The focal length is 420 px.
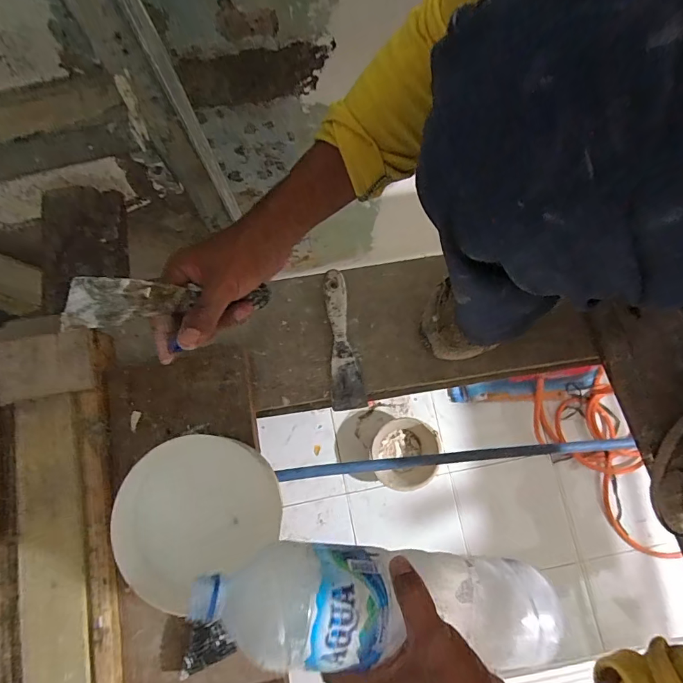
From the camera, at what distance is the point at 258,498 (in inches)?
18.18

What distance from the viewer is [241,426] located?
1.703ft

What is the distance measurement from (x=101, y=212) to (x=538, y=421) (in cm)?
164.7

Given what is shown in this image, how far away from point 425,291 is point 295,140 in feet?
1.25

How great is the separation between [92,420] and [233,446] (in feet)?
0.63

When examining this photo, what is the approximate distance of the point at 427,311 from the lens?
1.790 feet

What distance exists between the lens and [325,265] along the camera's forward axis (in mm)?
1288

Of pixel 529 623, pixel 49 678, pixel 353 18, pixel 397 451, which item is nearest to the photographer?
pixel 529 623

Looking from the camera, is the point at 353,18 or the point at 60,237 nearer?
the point at 353,18

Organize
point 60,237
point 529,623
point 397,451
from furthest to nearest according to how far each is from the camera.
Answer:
point 397,451 > point 60,237 > point 529,623

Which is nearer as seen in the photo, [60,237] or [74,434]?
[74,434]

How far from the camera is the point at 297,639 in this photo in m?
0.29

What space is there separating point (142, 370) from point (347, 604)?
1.277ft

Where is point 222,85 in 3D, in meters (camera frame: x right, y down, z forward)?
(-0.171, -0.367, 0.597)

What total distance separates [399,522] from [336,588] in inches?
56.88

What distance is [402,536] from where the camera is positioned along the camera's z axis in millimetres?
1625

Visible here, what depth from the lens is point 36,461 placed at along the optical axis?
0.50 meters

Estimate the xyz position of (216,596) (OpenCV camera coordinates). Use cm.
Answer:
(-9.3, 18.9, 30.8)

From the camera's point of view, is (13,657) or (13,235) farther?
(13,235)

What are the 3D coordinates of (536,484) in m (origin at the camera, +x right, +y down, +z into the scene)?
(0.783, 0.577, 1.673)

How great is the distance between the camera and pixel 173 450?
0.46m

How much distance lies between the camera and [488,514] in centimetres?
165.3

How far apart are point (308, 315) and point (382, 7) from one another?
0.41 metres
